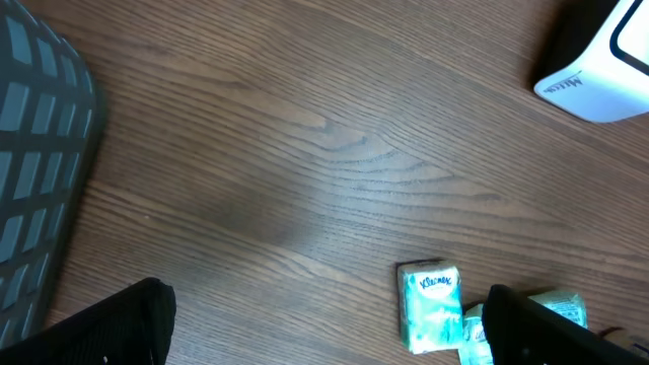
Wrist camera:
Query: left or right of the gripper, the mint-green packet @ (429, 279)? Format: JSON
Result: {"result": "right"}
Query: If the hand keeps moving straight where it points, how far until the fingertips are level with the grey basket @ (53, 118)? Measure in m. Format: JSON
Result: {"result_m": 0.113}
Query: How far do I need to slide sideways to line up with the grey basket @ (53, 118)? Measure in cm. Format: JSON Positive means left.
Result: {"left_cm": 15.6}
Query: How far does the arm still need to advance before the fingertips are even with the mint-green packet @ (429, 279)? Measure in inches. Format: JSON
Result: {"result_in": 5.9}
